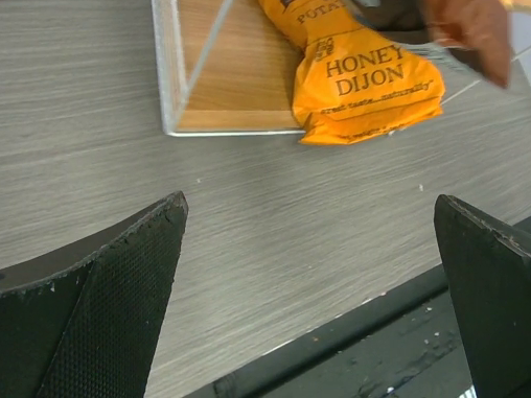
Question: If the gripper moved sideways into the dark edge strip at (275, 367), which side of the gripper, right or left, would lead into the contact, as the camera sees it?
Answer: Left

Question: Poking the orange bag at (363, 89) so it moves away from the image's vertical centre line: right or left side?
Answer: Left

